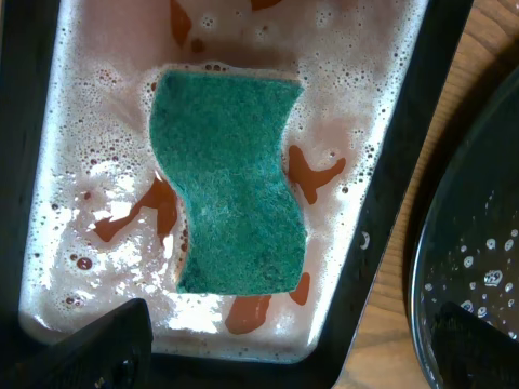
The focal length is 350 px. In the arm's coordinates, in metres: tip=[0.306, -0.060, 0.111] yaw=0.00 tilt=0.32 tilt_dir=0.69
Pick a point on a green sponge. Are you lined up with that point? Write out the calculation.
Green sponge: pixel (233, 189)
Spot straight below the gripper: (246, 216)
Offset right in the image ≈ -0.006 m
Offset up in the image ≈ 0.014 m
Image right, in the arm's axes = (cos(yaw), sin(yaw)) = (cos(0.00), sin(0.00)) = (1.000, 0.000)
Image up, in the arm's axes = (-sin(yaw), cos(yaw)) = (0.000, 1.000)
Move = offset right · image right + offset up · image up = -0.006 · (1.000, 0.000) + 0.014 · (0.000, 1.000) = (-0.006, 0.014) m
Goal = tip + move = (0.306, -0.060) + (-0.006, 0.014) = (0.300, -0.046) m
Length of the move = √((-0.006)² + 0.014²) = 0.015 m
Lined up (within 0.02 m)? 0.015 < 0.02, so yes
